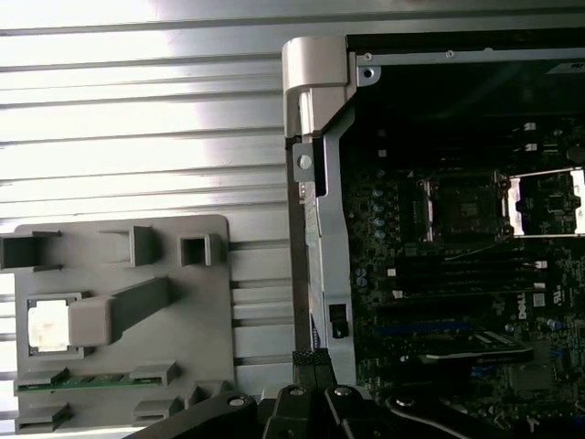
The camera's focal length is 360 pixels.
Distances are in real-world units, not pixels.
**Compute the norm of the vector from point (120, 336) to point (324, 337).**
140 millimeters

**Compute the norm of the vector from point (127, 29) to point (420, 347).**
430 millimeters

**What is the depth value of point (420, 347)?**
306 millimeters

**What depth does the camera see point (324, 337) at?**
213 millimeters

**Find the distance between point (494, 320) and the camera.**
362 millimeters

